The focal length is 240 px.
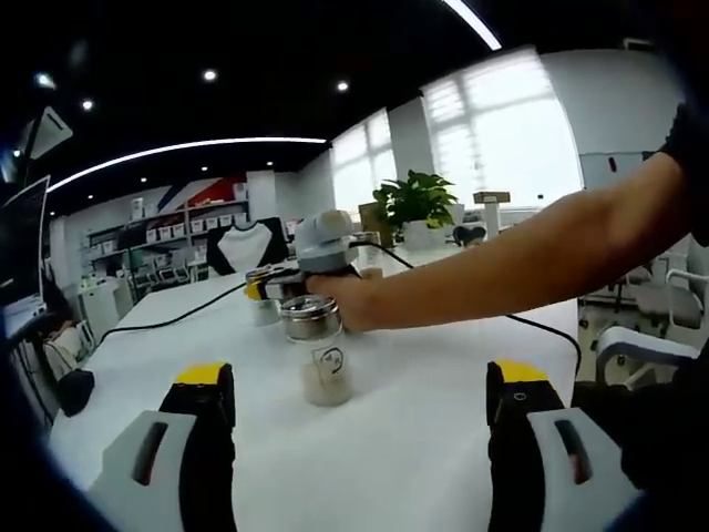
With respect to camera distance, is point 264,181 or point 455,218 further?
point 264,181

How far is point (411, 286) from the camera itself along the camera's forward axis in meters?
0.213

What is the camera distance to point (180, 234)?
3.616 metres

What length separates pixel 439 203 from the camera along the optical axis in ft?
3.182

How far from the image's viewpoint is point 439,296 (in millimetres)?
195

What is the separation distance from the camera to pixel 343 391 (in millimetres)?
168

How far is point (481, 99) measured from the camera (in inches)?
71.87

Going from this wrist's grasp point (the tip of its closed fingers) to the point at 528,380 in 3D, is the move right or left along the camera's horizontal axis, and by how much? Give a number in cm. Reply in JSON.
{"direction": "right", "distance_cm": 7.7}

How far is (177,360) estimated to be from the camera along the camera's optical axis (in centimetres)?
22.8

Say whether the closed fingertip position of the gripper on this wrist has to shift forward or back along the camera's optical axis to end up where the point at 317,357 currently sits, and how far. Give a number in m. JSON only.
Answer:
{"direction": "forward", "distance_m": 0.032}

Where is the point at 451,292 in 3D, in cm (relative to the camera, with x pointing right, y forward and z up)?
(7.7, 18.8, -2.4)

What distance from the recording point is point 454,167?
236.7 cm

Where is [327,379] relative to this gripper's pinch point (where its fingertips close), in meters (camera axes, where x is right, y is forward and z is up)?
(-0.024, 0.036, -0.038)

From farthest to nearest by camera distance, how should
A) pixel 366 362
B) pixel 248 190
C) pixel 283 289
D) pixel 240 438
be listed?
pixel 248 190 > pixel 283 289 > pixel 366 362 > pixel 240 438

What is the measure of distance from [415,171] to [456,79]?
4.476 ft

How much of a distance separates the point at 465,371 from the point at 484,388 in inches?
1.18

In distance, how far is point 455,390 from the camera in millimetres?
162

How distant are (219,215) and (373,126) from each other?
3.506m

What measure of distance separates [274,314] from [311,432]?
9.84 inches

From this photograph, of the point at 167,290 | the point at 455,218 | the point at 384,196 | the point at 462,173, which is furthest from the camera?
the point at 462,173

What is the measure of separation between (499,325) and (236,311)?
47.4 cm

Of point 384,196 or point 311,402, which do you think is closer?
point 311,402

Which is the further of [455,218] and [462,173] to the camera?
[462,173]

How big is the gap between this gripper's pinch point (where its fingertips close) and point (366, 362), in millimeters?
118

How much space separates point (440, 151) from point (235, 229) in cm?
239.7

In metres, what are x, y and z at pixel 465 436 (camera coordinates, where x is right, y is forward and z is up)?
(0.070, 0.112, -0.115)

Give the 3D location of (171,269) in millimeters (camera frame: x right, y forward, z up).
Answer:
(-3339, 3066, -110)
